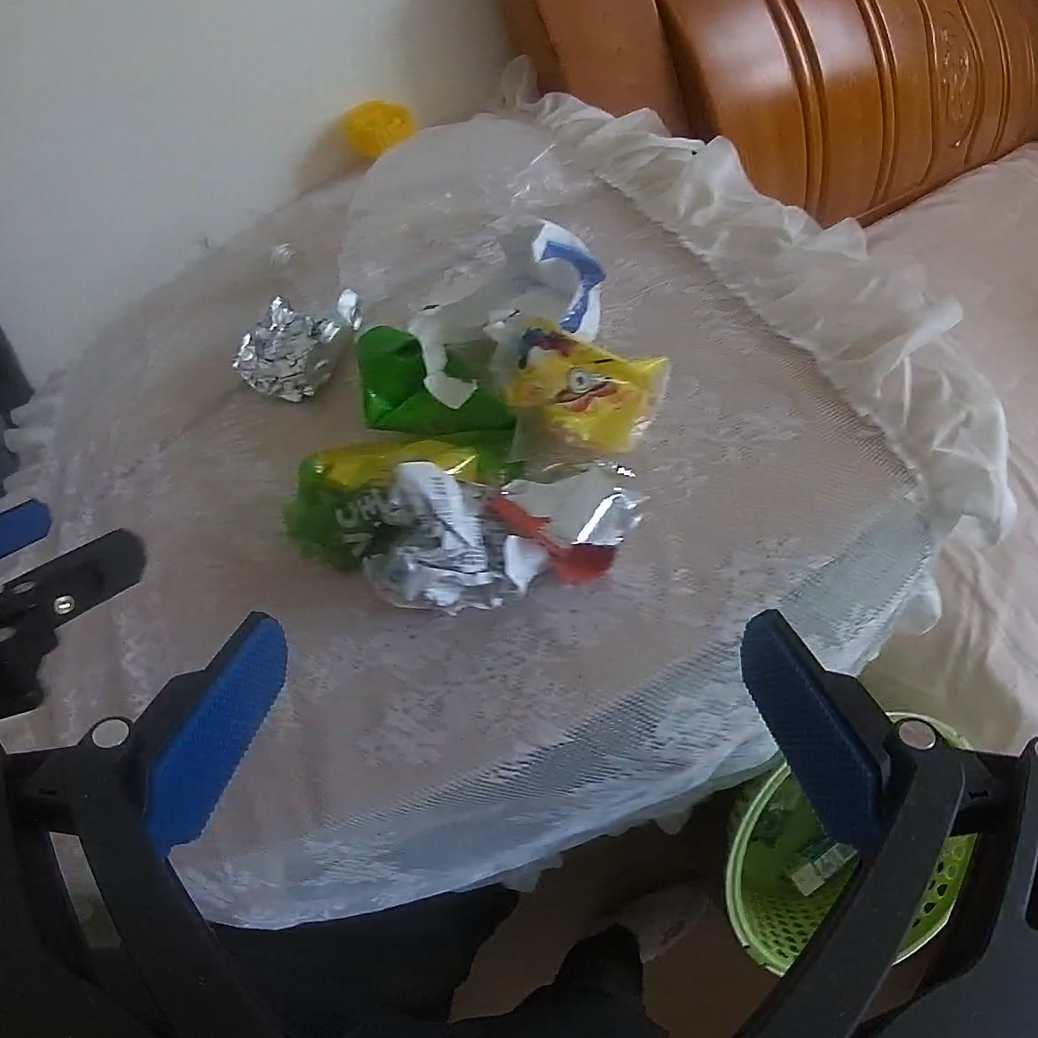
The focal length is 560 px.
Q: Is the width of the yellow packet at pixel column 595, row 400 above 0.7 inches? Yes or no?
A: Yes
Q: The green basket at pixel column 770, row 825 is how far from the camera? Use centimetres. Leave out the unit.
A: 48.6
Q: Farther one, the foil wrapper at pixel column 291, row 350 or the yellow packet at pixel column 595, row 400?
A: foil wrapper
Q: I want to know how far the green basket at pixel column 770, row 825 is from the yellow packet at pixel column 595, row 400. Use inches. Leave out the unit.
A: 22.5
